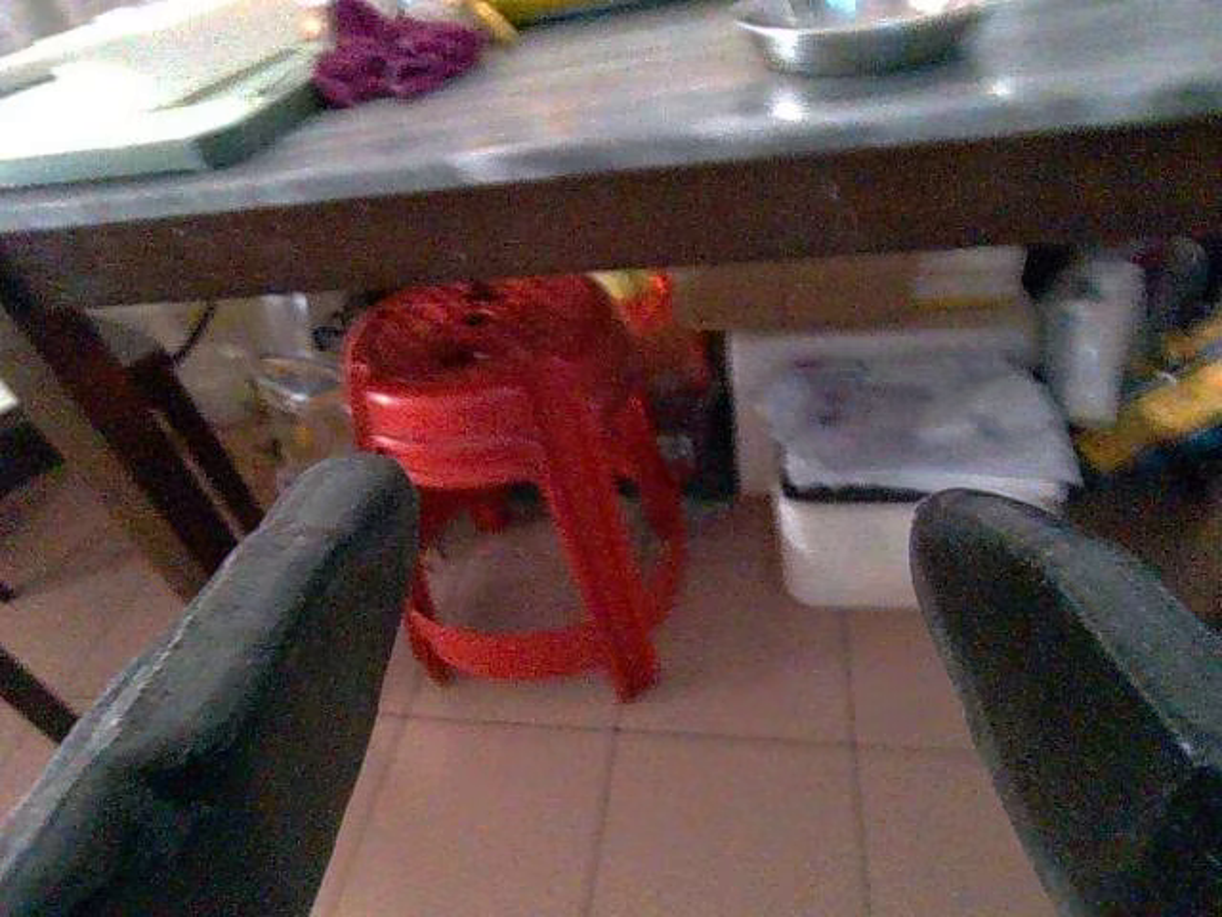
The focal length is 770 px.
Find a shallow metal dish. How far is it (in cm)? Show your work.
Location: (804, 37)
Edge pixels: (753, 37), (963, 37)
Size in pixels = 963 - 753 = 210 px
True size: about 11.9 cm
Depth = focal length * true size / size in pixels = 770 * 11.9 / 210 = 43.6 cm
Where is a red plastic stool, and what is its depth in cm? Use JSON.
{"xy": [516, 409], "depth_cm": 69.9}
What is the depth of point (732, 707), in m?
0.963
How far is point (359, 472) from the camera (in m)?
0.089
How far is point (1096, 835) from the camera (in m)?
0.068
